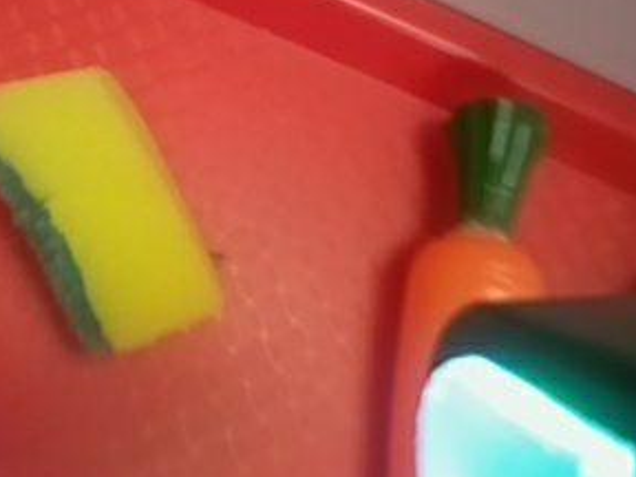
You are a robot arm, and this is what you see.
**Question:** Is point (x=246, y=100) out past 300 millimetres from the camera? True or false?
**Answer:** False.

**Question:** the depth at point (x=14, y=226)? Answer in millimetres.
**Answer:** ~152 millimetres.

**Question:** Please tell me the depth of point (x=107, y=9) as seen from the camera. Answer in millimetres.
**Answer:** ~165 millimetres.

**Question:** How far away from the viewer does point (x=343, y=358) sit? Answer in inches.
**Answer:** ~6.8 inches.

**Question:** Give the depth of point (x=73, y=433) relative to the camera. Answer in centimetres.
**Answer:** ~15.1 centimetres.

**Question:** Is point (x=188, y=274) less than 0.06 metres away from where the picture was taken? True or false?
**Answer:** False.

